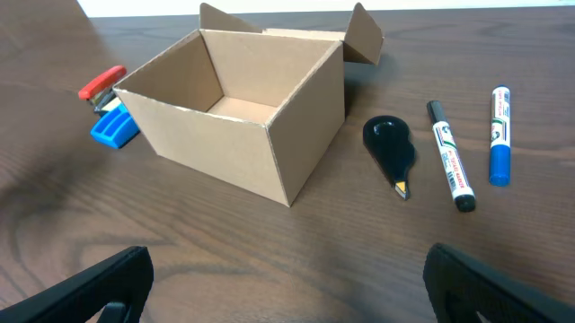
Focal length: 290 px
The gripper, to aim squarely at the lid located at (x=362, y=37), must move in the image up.
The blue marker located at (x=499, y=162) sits 0.25 metres from the camera.
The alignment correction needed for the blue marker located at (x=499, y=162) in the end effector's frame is 0.19 metres right and 0.04 metres down.
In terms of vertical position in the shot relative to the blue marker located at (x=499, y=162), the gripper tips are further down.
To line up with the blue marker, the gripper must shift right.
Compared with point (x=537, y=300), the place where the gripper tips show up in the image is higher.
